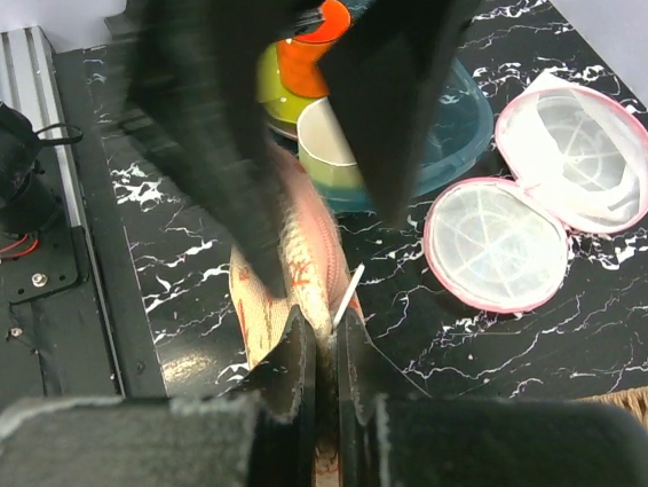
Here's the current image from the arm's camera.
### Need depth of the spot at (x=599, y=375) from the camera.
44.3 centimetres

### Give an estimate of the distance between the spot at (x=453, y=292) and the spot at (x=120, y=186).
39.0 centimetres

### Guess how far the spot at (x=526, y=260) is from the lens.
48.7 centimetres

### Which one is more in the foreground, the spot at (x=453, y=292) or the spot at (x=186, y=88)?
the spot at (x=186, y=88)

